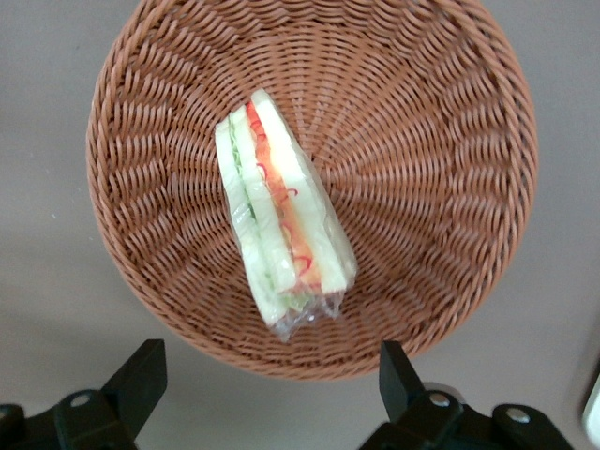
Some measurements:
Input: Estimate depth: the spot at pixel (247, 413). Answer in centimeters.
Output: 35.8 centimeters
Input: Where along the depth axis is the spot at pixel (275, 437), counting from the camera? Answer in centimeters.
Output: 36.4 centimeters
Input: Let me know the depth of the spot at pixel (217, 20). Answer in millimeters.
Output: 235 millimeters
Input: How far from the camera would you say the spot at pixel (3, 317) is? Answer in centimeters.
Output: 34.5 centimeters
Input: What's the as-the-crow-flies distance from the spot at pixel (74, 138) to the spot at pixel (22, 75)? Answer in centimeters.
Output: 5.8 centimeters
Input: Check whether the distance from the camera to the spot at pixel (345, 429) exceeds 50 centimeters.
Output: No
